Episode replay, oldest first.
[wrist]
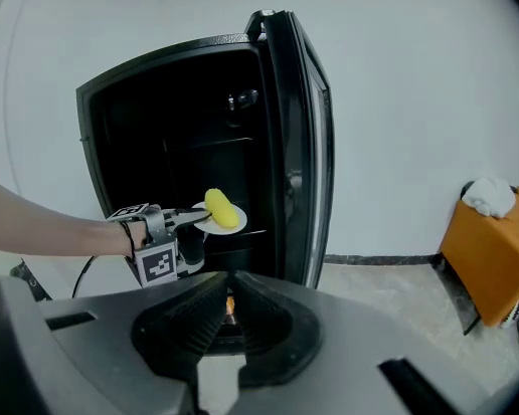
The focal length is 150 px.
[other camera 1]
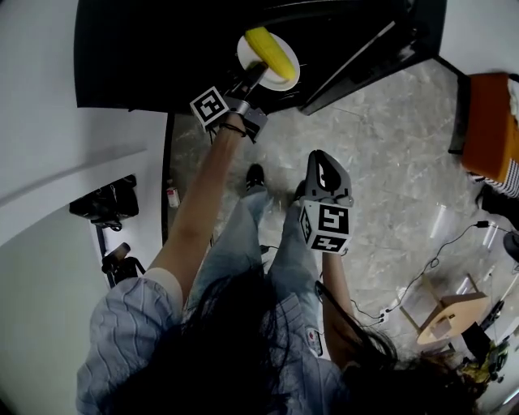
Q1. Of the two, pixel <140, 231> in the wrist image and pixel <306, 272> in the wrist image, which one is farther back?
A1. Pixel <306, 272> in the wrist image.

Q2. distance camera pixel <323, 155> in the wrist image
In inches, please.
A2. Approximately 20.6 inches.

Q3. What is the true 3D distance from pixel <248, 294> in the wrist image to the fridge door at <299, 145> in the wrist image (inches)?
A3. Approximately 7.6 inches.

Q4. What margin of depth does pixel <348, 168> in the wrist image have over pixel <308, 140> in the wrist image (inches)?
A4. Approximately 21.9 inches.

